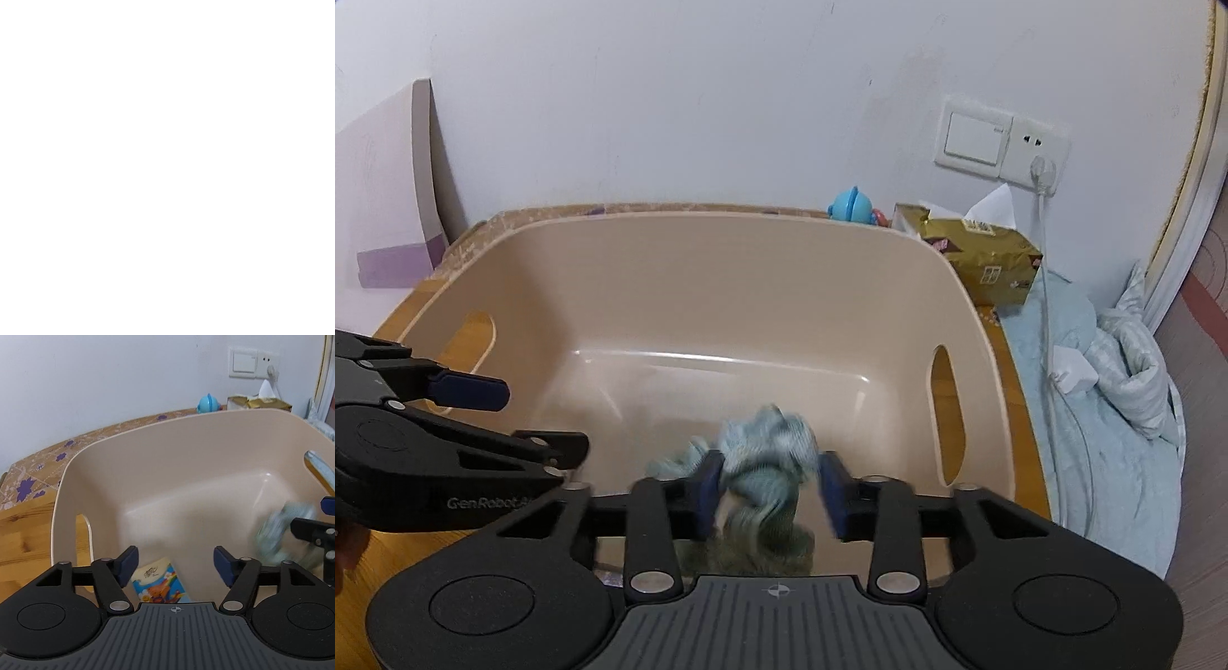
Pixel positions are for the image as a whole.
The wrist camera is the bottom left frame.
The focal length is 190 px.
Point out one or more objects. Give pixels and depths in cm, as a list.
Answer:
- beige plastic tub [202,458]: 24.9 cm
- wooden bench [14,541]: 26.4 cm

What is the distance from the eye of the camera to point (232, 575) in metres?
0.098

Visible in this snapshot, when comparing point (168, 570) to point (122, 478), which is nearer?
point (168, 570)

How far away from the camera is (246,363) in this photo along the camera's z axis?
1.260 ft

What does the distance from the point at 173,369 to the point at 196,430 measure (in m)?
0.290

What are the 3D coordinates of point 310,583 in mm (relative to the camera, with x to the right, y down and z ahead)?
(64, 37, 64)

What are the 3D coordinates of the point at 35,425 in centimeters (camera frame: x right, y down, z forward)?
(-35.0, -20.2, 39.1)

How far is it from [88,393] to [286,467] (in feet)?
1.463

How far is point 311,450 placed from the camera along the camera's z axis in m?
0.195

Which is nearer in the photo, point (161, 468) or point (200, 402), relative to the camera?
point (161, 468)

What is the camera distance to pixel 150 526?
25.8 centimetres

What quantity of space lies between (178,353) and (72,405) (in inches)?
11.21

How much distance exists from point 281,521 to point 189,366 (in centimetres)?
41.4

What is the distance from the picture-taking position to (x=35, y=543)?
259 millimetres

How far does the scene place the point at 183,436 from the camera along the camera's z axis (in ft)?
0.711

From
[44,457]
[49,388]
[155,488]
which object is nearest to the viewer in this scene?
[155,488]

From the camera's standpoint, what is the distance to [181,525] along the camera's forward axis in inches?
9.97

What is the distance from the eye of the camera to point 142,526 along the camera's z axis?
26.0 cm
